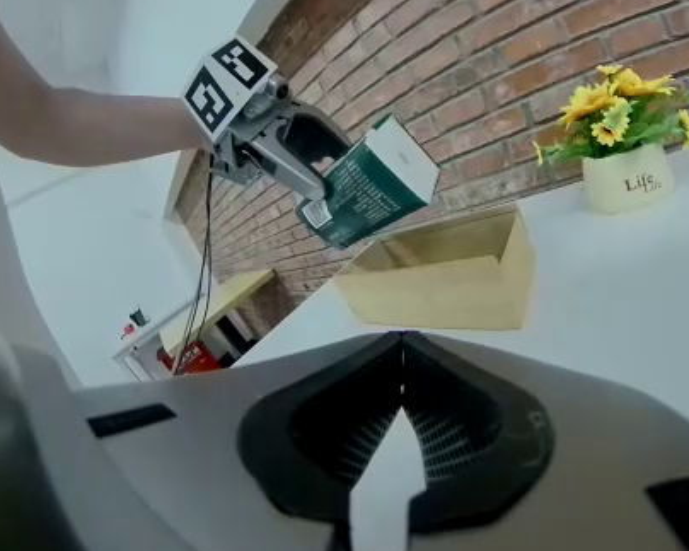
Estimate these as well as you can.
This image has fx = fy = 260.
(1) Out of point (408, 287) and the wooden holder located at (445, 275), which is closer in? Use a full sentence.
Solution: Looking at point (408, 287) and the wooden holder located at (445, 275), the camera sits closer to the wooden holder located at (445, 275).
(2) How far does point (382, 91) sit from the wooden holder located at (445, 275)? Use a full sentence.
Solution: Measured point to point, the wooden holder located at (445, 275) and point (382, 91) are 0.484 m apart.
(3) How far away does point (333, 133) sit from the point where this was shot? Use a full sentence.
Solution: The distance between the lens and point (333, 133) is 0.292 m.
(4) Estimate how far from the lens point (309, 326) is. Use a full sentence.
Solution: The distance from the camera to point (309, 326) is 0.472 m.
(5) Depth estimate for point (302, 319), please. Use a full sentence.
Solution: Point (302, 319) sits 0.513 m from the camera.
